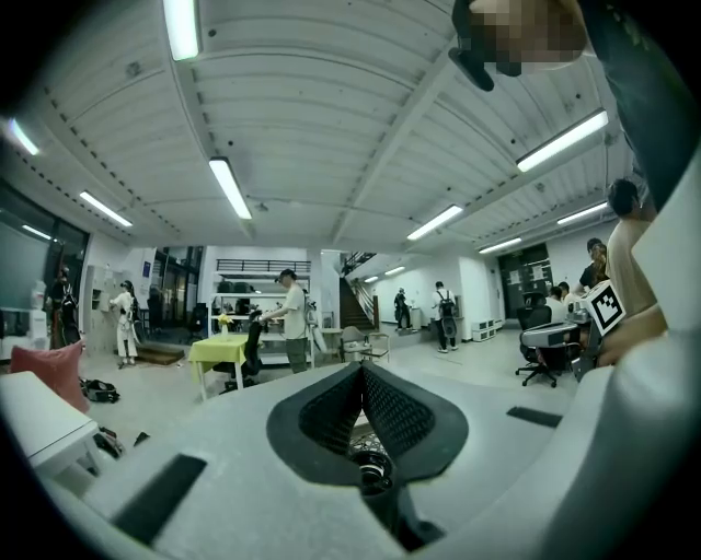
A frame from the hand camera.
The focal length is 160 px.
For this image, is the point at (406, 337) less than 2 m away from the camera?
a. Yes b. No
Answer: b. No
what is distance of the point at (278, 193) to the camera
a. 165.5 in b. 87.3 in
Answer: b. 87.3 in
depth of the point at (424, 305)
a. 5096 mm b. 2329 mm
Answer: a. 5096 mm
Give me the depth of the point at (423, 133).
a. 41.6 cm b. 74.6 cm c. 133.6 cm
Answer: c. 133.6 cm
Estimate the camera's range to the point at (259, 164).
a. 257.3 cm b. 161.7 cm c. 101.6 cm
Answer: b. 161.7 cm
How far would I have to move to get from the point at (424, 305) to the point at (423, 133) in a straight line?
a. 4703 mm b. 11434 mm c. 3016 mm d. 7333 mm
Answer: a. 4703 mm
